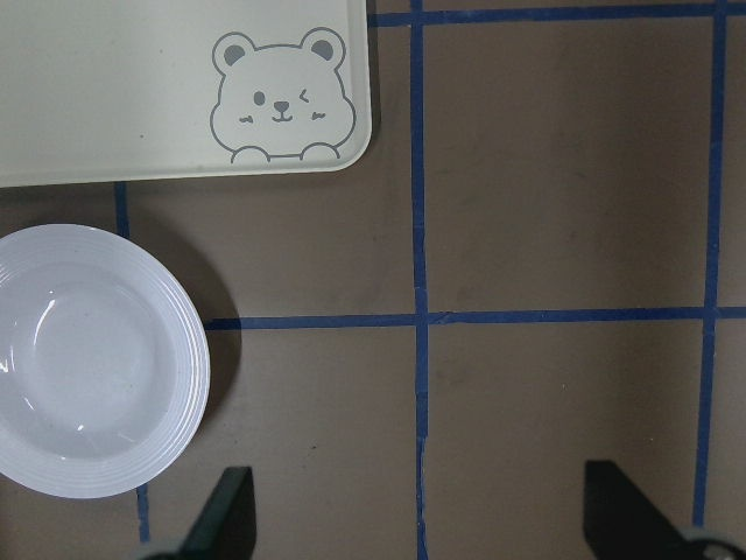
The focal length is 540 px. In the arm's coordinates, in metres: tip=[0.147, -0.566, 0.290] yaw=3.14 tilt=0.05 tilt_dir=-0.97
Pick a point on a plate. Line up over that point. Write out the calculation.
Plate: pixel (105, 358)
Where the gripper would land: (401, 331)
Error right in the image ≈ -0.248 m
Error up in the image ≈ -0.018 m
Image right, in the arm's axes = (cos(yaw), sin(yaw)) = (cos(3.14), sin(3.14)) = (-1.000, 0.002)
Image up, in the arm's axes = (-sin(yaw), cos(yaw)) = (-0.002, -1.000)
Move = error right × image right + error up × image up = -0.248 × (-1.000, 0.002) + (-0.018) × (-0.002, -1.000) = (0.248, 0.018) m
Goal = tip + move = (0.147, -0.566) + (0.248, 0.018) = (0.395, -0.548) m
Length of the move = √(0.248² + 0.018²) = 0.249 m
Lined up to begin with (within 0.02 m)? 0.249 ≥ 0.02, so no
